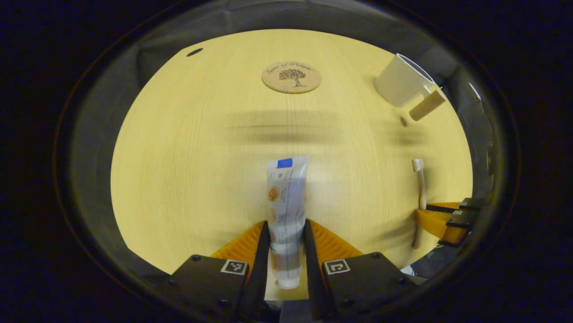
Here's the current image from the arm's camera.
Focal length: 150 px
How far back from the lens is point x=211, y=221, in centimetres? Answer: 14.0 centimetres
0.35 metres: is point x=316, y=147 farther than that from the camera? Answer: No
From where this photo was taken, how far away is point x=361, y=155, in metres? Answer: 0.166 metres
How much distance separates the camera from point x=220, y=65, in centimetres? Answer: 20.5 centimetres
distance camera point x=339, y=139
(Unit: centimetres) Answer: 16.9 centimetres
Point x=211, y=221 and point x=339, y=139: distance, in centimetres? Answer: 19.3 centimetres
